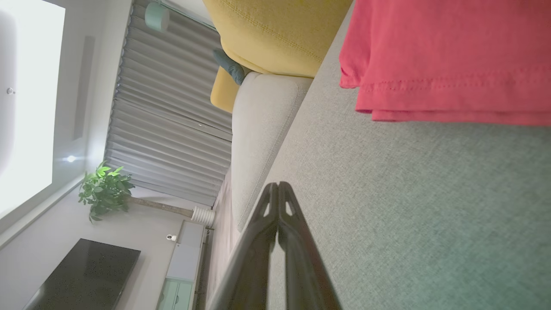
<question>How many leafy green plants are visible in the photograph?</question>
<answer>There is one leafy green plant visible.</answer>
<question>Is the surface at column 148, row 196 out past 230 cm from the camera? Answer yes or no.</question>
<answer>yes</answer>
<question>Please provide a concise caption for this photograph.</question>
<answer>Folded red fabric on a grey sofa</answer>
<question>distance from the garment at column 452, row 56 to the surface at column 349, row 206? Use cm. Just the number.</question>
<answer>12</answer>
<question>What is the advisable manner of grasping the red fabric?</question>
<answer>Pinch the folded layers together gently</answer>
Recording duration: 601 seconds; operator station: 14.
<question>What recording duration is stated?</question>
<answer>The stated recording duration is 601 seconds.</answer>
